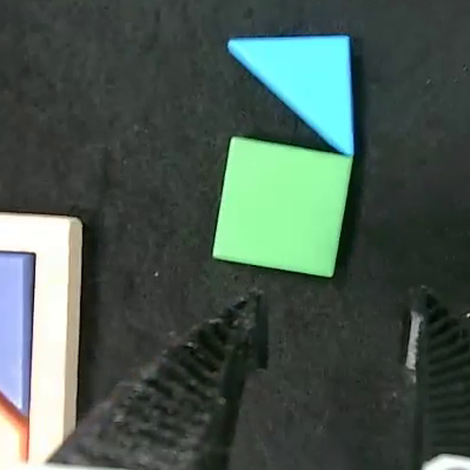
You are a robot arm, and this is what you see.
how wide the green square is? Give it in cm. Number only.
3.5

